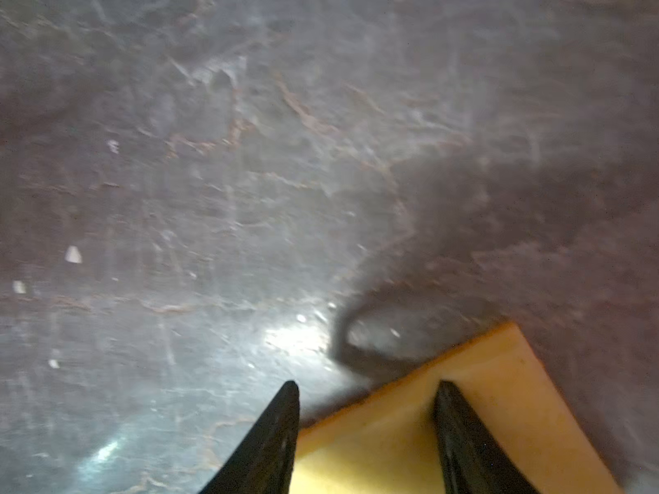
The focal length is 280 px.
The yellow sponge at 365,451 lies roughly 0.02 m from the fingertips.
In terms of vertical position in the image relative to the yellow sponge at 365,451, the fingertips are further up.
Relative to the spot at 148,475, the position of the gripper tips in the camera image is higher.
